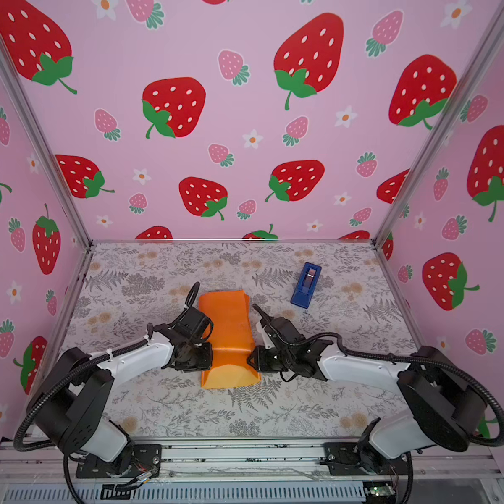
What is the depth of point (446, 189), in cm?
91.6
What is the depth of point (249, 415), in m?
0.830
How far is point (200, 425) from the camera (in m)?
0.810
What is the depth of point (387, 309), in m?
1.041
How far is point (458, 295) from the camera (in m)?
0.863
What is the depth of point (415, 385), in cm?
45.1
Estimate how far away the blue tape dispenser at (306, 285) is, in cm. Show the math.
Real size ≈ 15.9 cm
Opposite edges: (298, 306), (314, 264)
Apparent size = √((314 − 298)² + (306 − 264)²) = 45 px
Focal length ≈ 310 px
Depth = focal length × real size ÷ apparent size = 310 × 15.9 ÷ 45 = 109.5 cm
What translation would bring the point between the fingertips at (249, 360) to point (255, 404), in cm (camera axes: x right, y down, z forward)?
1.0, 10.7, -4.5
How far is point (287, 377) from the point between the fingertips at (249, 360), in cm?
11.8
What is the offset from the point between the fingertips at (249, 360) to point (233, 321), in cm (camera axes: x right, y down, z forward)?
-4.6, -11.0, 2.8
